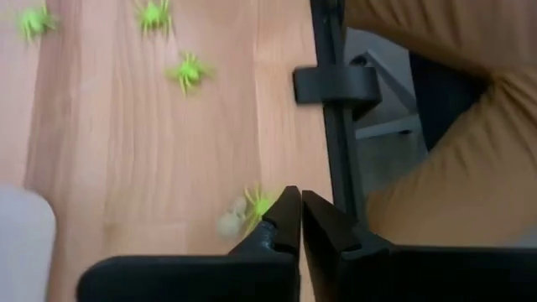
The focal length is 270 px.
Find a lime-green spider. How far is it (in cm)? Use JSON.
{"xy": [153, 15], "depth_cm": 18.6}
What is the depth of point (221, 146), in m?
0.174
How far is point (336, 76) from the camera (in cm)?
18.3
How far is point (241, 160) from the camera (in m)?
0.173
